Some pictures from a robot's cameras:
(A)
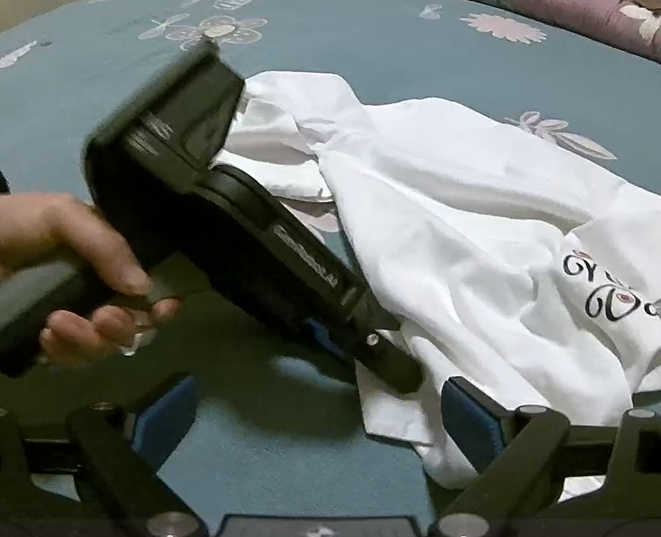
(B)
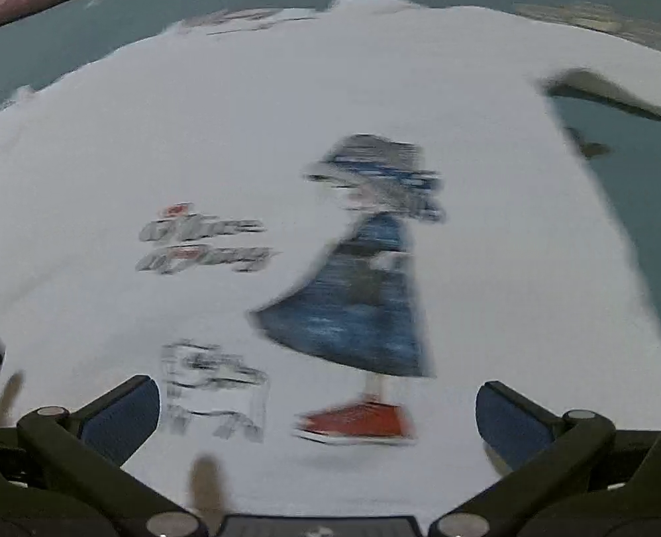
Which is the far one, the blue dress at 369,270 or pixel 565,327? the blue dress at 369,270
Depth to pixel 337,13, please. approximately 0.421 m
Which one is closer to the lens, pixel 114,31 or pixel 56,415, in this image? pixel 56,415
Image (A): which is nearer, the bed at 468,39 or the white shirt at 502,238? the white shirt
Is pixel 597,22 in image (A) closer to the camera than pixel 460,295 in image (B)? no
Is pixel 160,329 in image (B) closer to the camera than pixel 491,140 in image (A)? yes
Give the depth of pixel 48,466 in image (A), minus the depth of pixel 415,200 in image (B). -0.154 m
